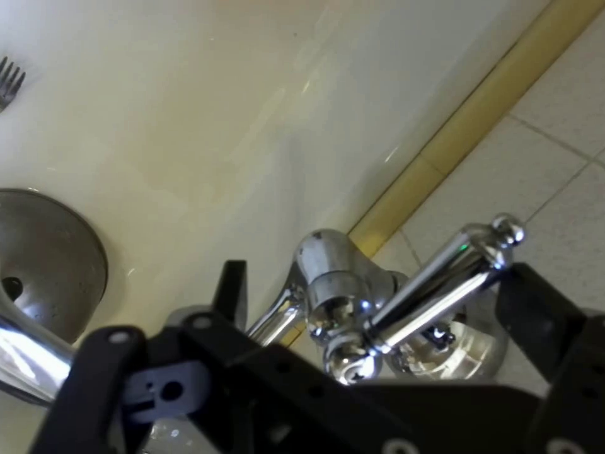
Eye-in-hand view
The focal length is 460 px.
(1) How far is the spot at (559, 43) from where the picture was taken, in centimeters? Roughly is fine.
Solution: 32
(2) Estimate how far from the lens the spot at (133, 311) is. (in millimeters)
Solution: 588
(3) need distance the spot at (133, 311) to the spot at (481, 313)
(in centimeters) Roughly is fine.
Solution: 47
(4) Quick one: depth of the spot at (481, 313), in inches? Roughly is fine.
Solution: 10
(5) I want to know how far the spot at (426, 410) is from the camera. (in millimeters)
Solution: 89
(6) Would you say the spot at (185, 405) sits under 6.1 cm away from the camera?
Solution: no
